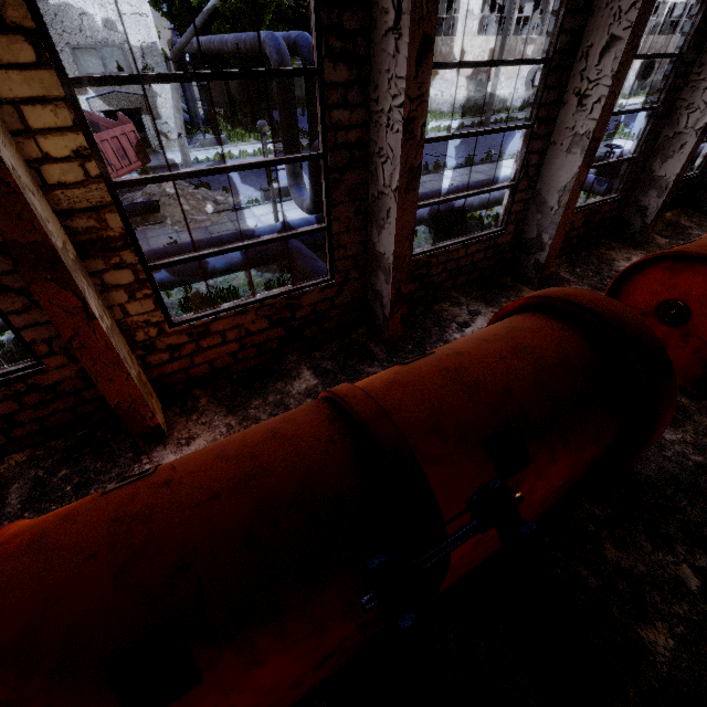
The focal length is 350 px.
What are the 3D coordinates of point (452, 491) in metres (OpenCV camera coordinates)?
(0.83, 1.15, 2.96)

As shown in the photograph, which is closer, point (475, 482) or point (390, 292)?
point (475, 482)

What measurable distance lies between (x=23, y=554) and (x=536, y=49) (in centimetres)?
4471

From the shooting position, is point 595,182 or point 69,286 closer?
point 69,286

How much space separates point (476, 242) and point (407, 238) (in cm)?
292

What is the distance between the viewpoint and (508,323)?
14.5 feet

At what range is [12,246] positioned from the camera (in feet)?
11.1

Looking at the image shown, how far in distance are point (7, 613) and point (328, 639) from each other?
2.02m

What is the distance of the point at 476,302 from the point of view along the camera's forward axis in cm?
824

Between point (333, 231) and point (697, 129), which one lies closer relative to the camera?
point (333, 231)

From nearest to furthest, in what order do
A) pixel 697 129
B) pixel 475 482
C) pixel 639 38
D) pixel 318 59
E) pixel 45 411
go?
pixel 475 482, pixel 318 59, pixel 45 411, pixel 639 38, pixel 697 129

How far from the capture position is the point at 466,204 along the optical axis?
11.5 meters

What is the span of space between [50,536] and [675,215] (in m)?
17.0

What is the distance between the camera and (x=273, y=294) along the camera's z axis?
6082mm

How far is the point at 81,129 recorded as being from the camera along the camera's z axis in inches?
148

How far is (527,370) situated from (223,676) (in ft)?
11.5

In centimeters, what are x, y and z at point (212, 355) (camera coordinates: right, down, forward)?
(-244, 3, 613)

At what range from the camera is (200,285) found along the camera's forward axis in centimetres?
998

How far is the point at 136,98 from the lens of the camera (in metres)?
21.1

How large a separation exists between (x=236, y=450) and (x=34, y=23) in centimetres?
427

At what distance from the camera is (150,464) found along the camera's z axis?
5289 millimetres

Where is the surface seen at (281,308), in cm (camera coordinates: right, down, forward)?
(-129, -80, 630)

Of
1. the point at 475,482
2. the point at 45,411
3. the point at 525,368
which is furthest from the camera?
the point at 45,411
